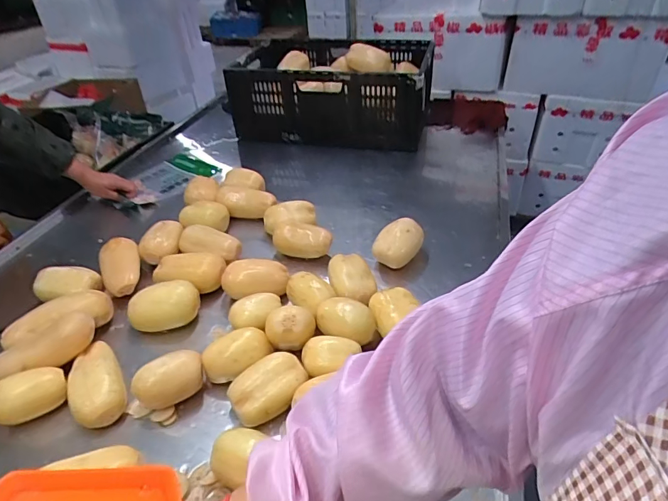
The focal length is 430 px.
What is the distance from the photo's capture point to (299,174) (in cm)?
113.2

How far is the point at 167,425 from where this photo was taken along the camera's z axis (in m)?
0.622

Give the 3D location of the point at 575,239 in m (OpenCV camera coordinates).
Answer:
(0.137, -0.006, 0.245)

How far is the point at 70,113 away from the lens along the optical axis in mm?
1389

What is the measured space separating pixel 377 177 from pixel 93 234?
0.746 metres

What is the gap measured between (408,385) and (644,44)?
4.993 ft

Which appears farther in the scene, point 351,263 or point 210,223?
point 210,223

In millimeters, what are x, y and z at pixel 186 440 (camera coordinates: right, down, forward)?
(-208, 267, 608)

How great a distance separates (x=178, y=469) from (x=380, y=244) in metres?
0.503

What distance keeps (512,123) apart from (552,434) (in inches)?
60.70

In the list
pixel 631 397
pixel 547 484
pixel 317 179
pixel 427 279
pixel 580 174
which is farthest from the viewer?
pixel 580 174

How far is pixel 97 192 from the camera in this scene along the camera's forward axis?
105.4 centimetres

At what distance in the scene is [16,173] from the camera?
1.235 metres

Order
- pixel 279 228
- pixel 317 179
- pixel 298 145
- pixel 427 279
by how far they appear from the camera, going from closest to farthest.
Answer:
1. pixel 427 279
2. pixel 279 228
3. pixel 317 179
4. pixel 298 145

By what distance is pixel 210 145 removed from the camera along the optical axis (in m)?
1.311

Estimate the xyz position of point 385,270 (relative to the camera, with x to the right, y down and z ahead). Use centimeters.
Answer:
(10.3, 4.1, 86.1)

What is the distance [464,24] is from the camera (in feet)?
4.889

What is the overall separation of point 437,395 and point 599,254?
6.66 inches

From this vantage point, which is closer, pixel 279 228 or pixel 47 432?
pixel 47 432

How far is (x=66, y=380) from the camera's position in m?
0.650

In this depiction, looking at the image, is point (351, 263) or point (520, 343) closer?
point (520, 343)

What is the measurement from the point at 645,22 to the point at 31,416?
5.949ft

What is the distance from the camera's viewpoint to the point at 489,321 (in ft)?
0.998
